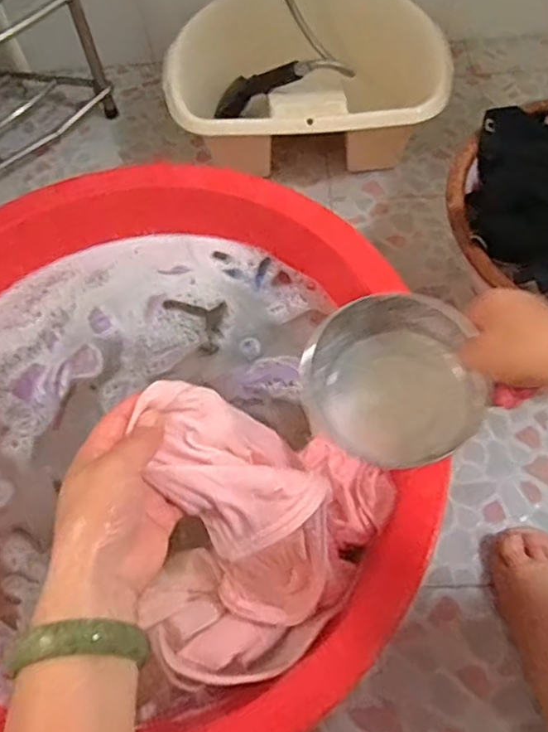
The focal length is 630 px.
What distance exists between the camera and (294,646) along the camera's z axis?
65.0 cm

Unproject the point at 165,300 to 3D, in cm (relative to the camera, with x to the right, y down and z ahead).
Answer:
(-14.8, -9.1, 84.8)

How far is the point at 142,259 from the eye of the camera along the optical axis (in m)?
0.88

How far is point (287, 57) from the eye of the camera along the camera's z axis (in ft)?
3.32

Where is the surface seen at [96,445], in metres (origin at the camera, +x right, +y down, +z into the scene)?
(-0.110, 0.048, 0.395)

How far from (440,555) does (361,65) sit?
2.730 feet

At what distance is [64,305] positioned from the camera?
2.789 feet

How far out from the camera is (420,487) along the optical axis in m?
0.66

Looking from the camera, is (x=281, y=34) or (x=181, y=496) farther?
(x=281, y=34)

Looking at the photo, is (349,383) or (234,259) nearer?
(349,383)

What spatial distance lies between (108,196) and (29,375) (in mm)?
264

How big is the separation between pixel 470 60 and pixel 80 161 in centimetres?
74.8

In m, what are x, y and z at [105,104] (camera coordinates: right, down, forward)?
(-0.317, -0.490, 1.120)

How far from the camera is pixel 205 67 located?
39.99 inches

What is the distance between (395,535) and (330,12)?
0.88 metres

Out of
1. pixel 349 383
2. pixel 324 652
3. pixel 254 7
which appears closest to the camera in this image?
pixel 349 383

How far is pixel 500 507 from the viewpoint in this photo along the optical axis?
79.0 centimetres

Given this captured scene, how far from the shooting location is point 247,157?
991mm

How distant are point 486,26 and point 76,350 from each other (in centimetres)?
96.0

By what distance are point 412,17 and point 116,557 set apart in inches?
37.65

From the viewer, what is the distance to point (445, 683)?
70.9 centimetres

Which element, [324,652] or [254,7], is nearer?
[324,652]

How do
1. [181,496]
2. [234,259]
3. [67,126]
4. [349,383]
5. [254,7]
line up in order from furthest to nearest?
[67,126]
[254,7]
[234,259]
[349,383]
[181,496]
